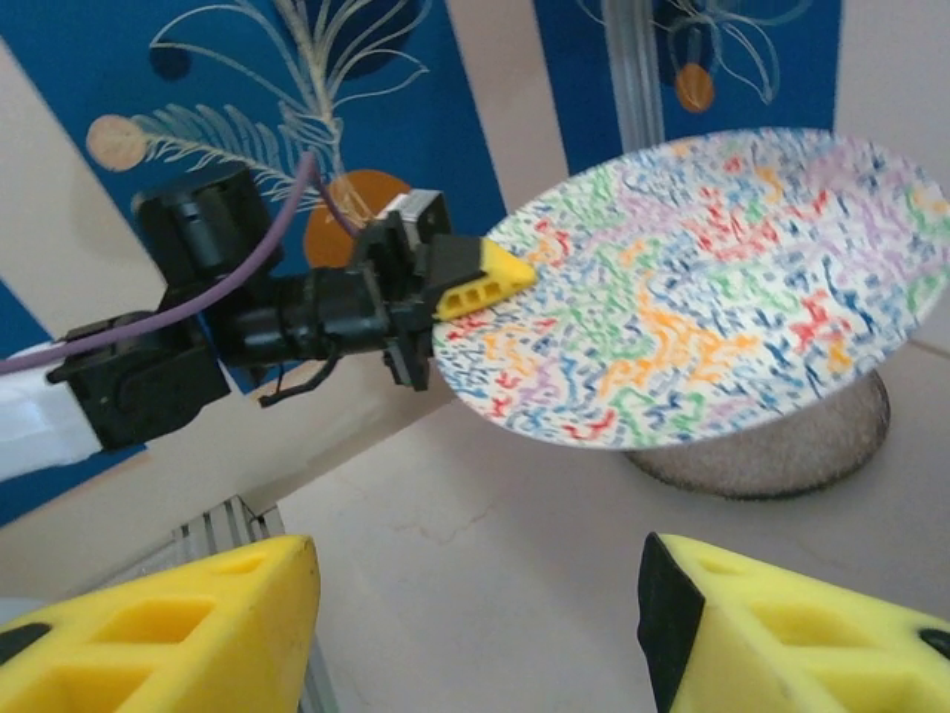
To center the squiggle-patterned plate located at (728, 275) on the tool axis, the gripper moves 12.2 cm right and 2.0 cm down.
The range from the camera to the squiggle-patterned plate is 28.4 cm.
